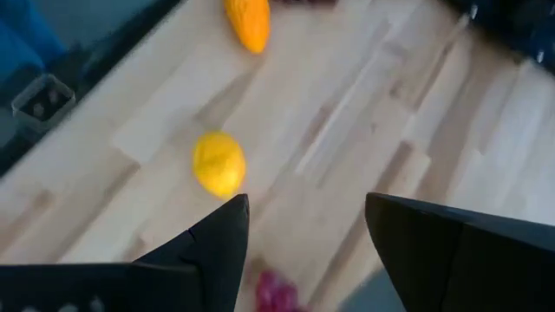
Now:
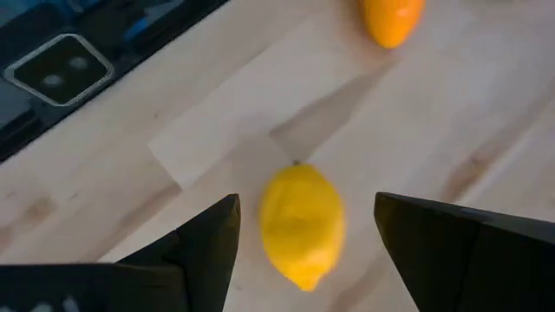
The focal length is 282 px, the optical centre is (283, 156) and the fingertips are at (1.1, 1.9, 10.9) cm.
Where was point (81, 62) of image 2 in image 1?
[54, 94]
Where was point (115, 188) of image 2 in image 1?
[94, 174]
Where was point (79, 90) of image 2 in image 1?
[52, 114]
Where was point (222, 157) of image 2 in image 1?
[164, 139]
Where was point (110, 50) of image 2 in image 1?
[70, 84]
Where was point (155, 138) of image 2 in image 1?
[115, 136]
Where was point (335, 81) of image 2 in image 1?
[227, 79]
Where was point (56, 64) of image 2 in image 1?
[39, 96]
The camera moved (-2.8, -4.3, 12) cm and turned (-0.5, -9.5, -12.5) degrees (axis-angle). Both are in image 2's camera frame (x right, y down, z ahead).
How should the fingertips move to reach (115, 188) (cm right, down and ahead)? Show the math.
Match in image 1: (94, 174)
Lens distortion: small
Corrected for the turn = (94, 174) rotated by (0.5, 9.5, 12.5) degrees = (156, 137)
Shift in y = 137 - 188 = -51 px
Pixels from centre = 137 - 156 = -19 px
Depth = (focal length * move down - pixels from centre * move ahead) / shift = (282 * (-4.3) - (-19) * 12) / (-51) = (-1212.6 - (-228)) / (-51) = -984.6 / (-51) = 19.3 cm
Right of the camera = (x - centre x) * depth / focal length = (115 - 283) * 19.3 / 282 = -11.5 cm
Down from the camera = (y - centre y) * depth / focal length = (188 - 156) * 19.3 / 282 = 2.2 cm
Offset = (right, down, depth) - fingertips = (-11.5, 2.2, 19.3) - (1.1, 1.9, 10.9) = (-12.6, 0.3, 8.4) cm
Would the fingertips close on that exact spot? no
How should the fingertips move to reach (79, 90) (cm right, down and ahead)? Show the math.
Match in image 1: (52, 114)
Lens distortion: small
Corrected for the turn = (52, 114) rotated by (0.5, 9.5, 12.5) degrees = (133, 77)
Shift in x = 133 - 79 = 54 px
Pixels from centre = 133 - 283 = -150 px
Depth = (focal length * move right - pixels from centre * move ahead) / shift = (282 * (-2.8) - (-150) * 12) / 54 = (-789.6 - (-1800)) / 54 = 1010.4 / 54 = 18.7 cm
Right of the camera: about -13.7 cm
Down from the camera: about -4.4 cm
Offset = (right, down, depth) - fingertips = (-13.7, -4.4, 18.7) - (1.1, 1.9, 10.9) = (-14.8, -6.3, 7.8) cm
Would the fingertips close on that exact spot? no
